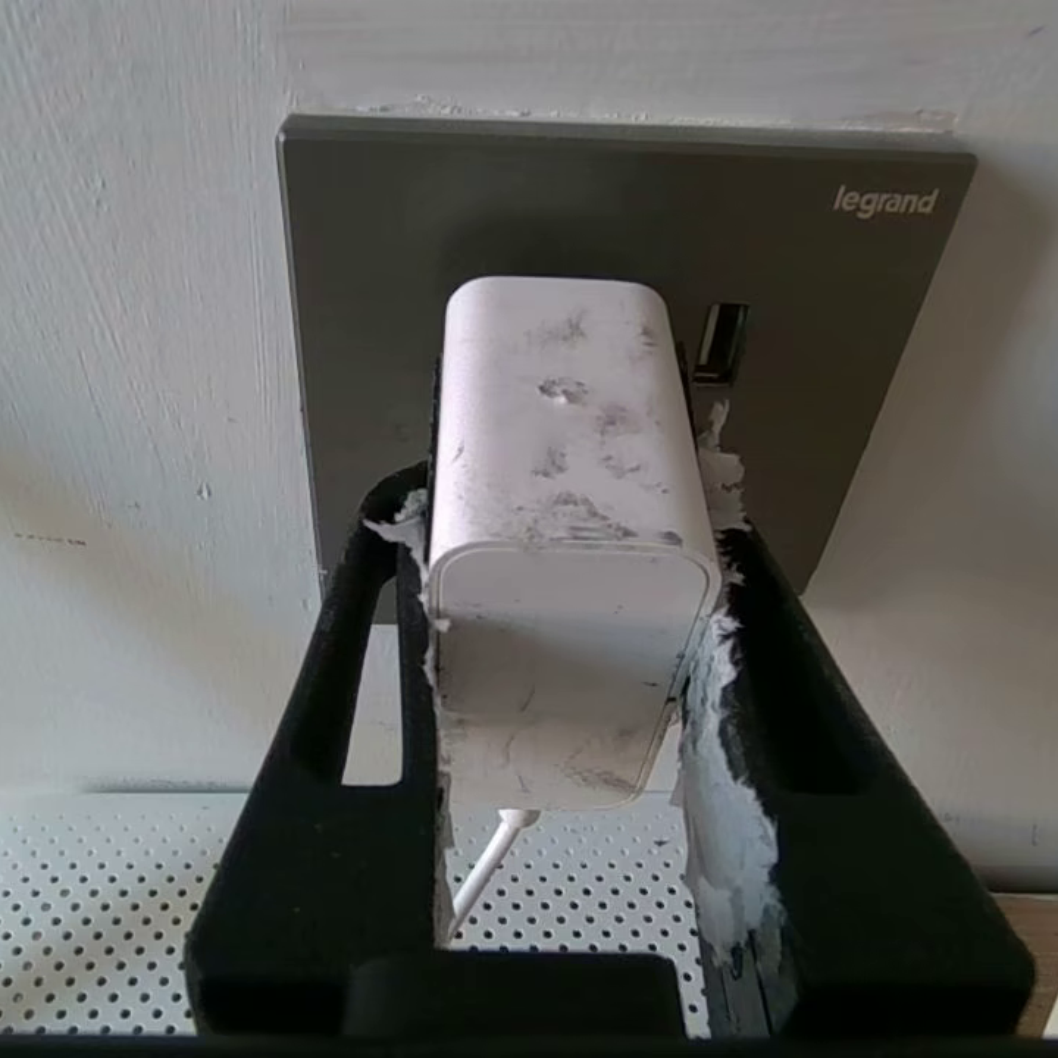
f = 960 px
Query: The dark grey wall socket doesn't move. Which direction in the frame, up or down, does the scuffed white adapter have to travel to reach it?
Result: up
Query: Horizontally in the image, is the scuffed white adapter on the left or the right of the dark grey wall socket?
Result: left
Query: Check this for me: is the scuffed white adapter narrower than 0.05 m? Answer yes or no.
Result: Yes
